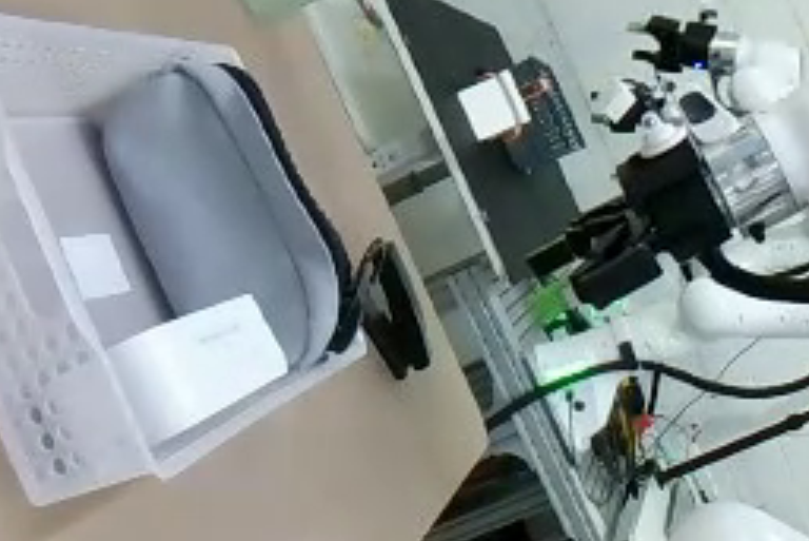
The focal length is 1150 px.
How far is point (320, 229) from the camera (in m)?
0.649
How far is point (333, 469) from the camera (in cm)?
78.3
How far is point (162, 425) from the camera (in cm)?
49.0
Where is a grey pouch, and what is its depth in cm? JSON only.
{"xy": [222, 213], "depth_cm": 64.0}
